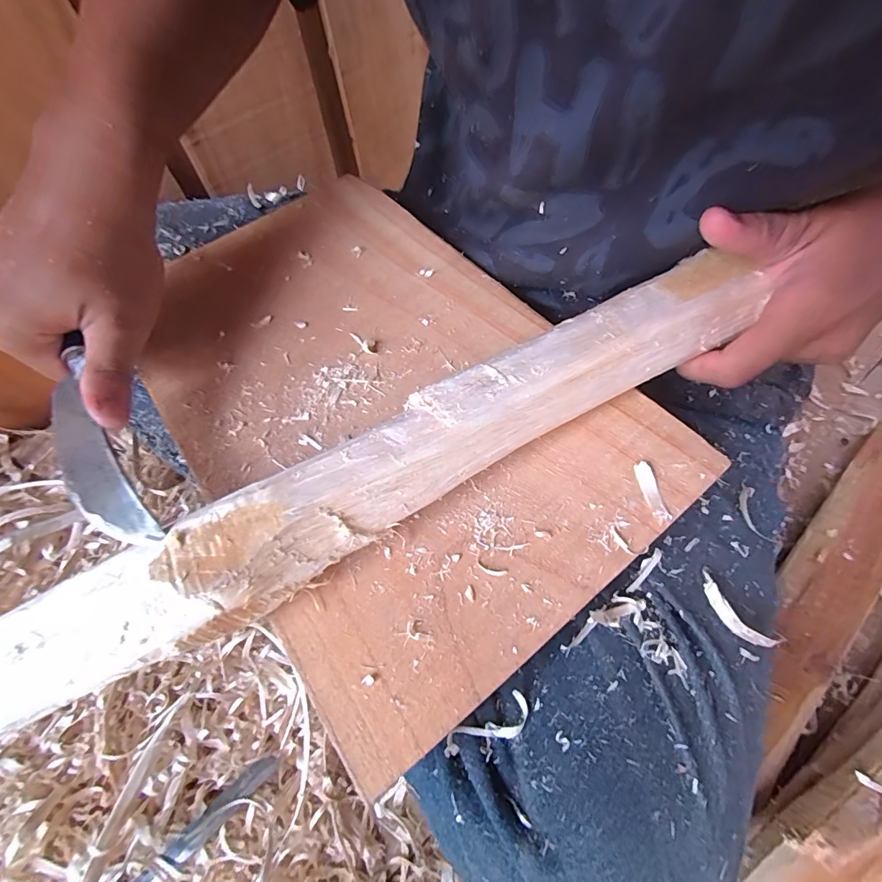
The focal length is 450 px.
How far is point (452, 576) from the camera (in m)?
0.232
